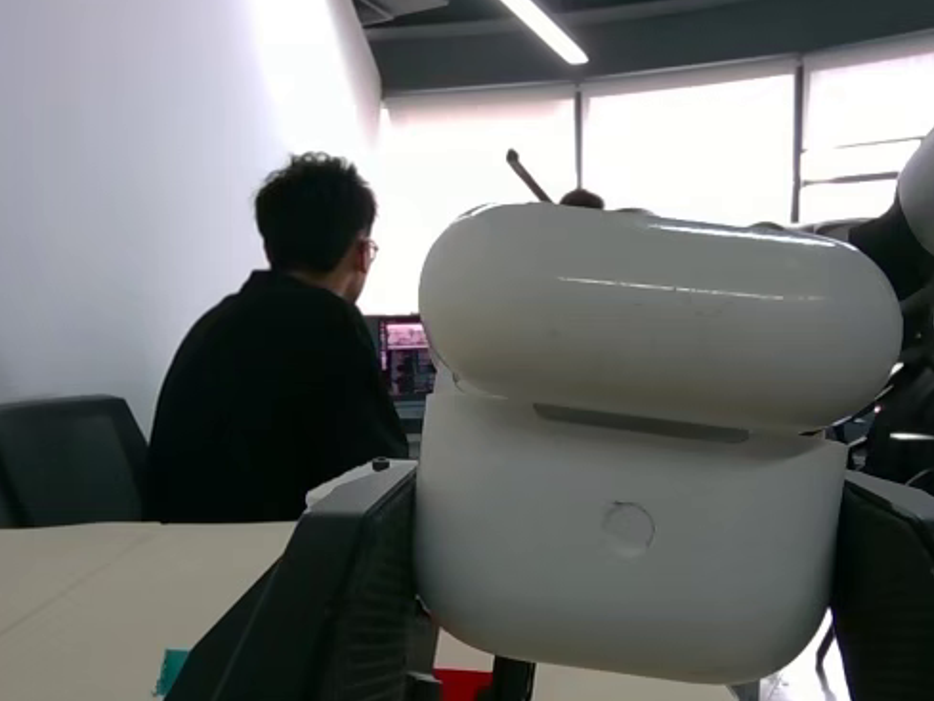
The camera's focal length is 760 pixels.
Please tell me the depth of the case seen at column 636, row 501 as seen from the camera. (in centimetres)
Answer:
8.4 centimetres
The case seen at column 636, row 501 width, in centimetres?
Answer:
4.9 centimetres
